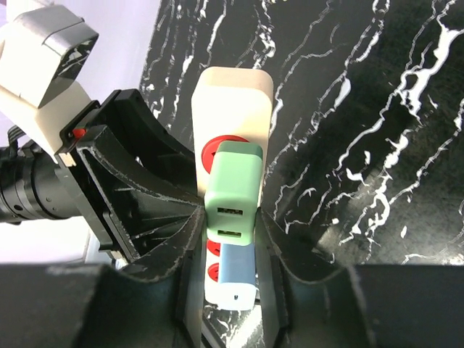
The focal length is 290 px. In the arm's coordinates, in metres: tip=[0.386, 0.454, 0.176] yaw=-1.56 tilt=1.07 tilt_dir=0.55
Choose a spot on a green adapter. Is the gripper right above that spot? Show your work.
Green adapter: at (234, 184)
Where the gripper would land: (231, 214)
Gap right in the image ≈ 0.010 m
Gap up in the image ≈ 0.016 m
Image right, in the arm's axes = (cos(yaw), sin(yaw)) = (cos(-1.56), sin(-1.56)) = (0.011, -1.000)
Image up, in the arm's axes = (-sin(yaw), cos(yaw)) = (1.000, 0.011)
Move = gap right × image right + gap up × image up = 0.010 × (0.011, -1.000) + 0.016 × (1.000, 0.011) = (0.016, -0.010) m
Goal = tip + move = (0.386, 0.454) + (0.016, -0.010) = (0.402, 0.444) m
Distance to move = √(0.016² + (-0.010)²) = 0.019 m
Lined up (within 0.02 m)? 0.019 < 0.02, so yes
